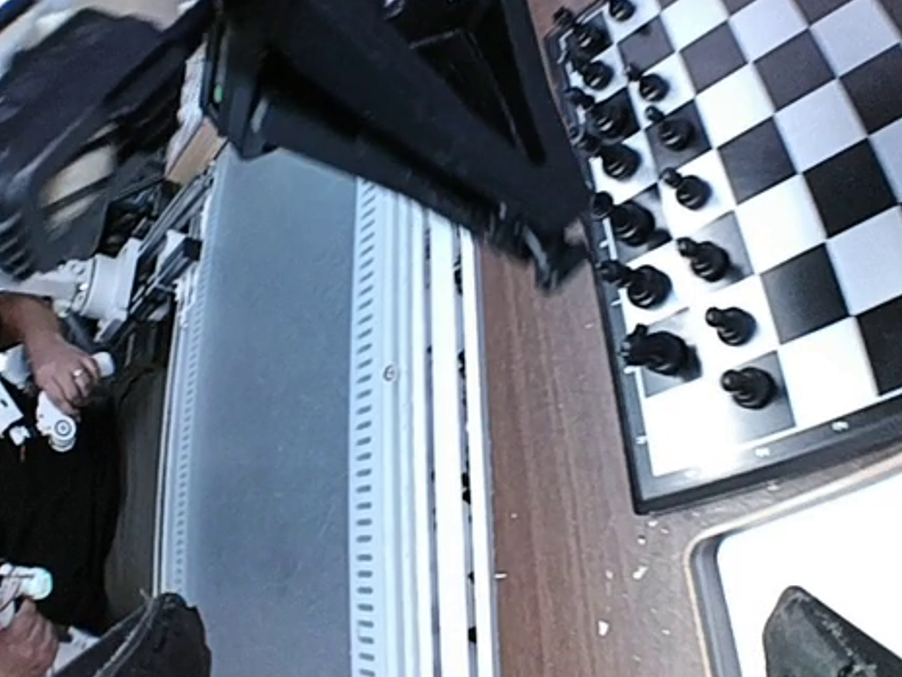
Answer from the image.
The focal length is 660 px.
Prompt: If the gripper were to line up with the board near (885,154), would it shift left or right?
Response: right

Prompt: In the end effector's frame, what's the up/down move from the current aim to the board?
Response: 4.7 cm up

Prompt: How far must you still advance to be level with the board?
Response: 15.2 cm

